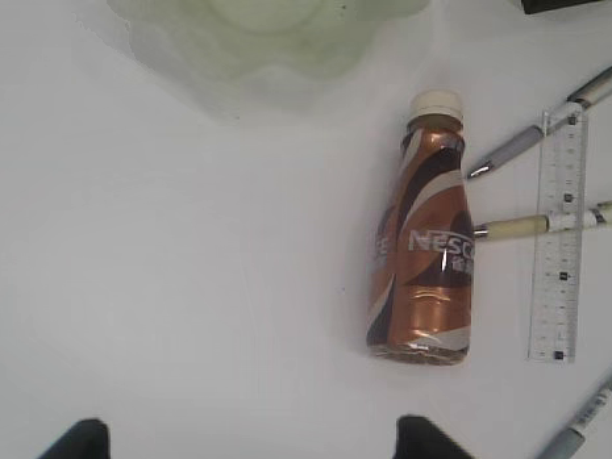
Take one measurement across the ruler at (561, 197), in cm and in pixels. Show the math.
Physical size ≈ 16.6 cm
Endpoints: (551, 362), (567, 106)
Apparent size = √((567 - 551)² + (362 - 106)²) = 256 px
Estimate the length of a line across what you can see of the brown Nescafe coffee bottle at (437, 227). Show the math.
Physical size ≈ 5.0 cm
Endpoints: (380, 224), (471, 229)
Apparent size = √((471 - 380)² + (229 - 224)²) = 91 px
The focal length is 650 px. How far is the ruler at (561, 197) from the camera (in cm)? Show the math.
Depth = focal length × physical size / apparent size = 650 × 16.6 / 256 = 42.1 cm
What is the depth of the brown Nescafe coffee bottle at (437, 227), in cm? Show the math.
Depth = focal length × physical size / apparent size = 650 × 5.0 / 91 = 35.7 cm
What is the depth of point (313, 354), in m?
0.403
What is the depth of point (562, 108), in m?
0.427
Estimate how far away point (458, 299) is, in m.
0.355
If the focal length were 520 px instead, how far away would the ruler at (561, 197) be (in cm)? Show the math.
Depth = focal length × physical size / apparent size = 520 × 16.6 / 256 = 33.7 cm
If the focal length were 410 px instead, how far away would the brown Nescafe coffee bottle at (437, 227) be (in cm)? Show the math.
Depth = focal length × physical size / apparent size = 410 × 5.0 / 91 = 22.5 cm
